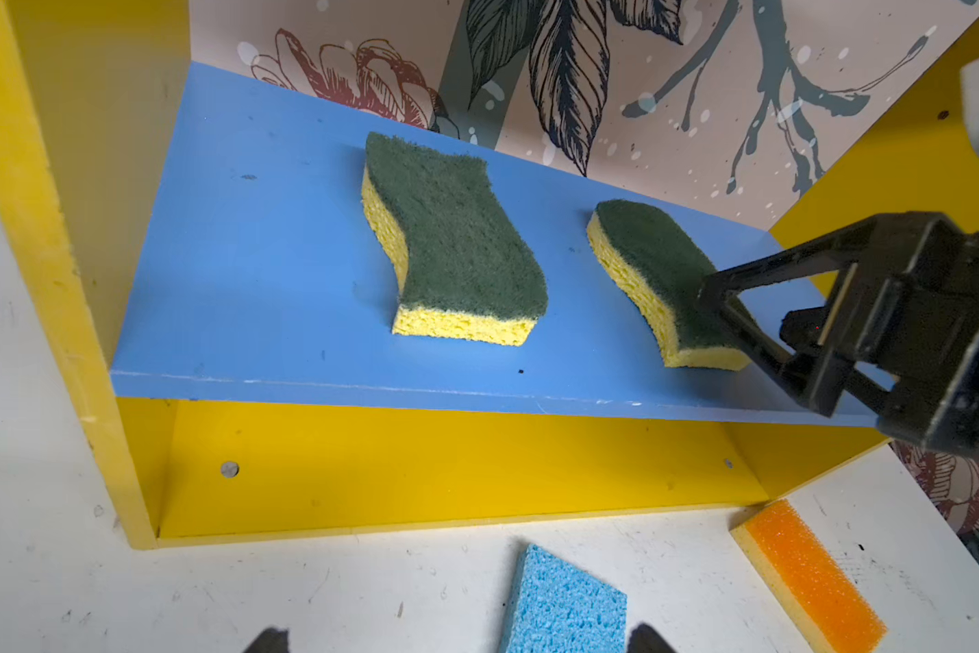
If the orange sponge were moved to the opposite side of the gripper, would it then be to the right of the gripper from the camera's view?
no
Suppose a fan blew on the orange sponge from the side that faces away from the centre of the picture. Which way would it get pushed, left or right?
left
